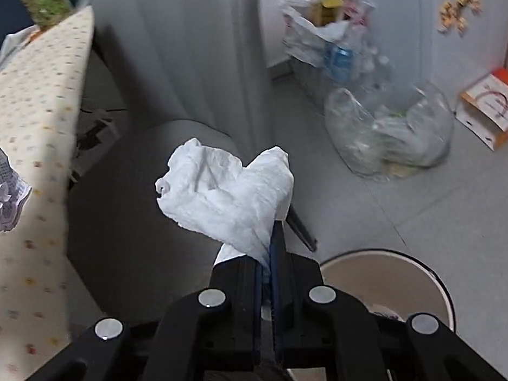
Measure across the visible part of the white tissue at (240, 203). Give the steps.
Real span ≈ 4.9 cm
Edges: (159, 194), (288, 209)
Span in pixels = √((288 − 159)² + (209 − 194)²) = 130 px
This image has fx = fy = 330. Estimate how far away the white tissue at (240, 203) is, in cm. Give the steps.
Distance = focal length × real span ÷ span in pixels = 330 × 4.9 ÷ 130 = 12.4 cm
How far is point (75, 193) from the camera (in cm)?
65.8
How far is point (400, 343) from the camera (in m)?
0.066
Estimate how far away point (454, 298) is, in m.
0.680
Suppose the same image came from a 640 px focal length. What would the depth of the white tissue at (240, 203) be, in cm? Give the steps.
Distance = focal length × real span ÷ span in pixels = 640 × 4.9 ÷ 130 = 24.1 cm
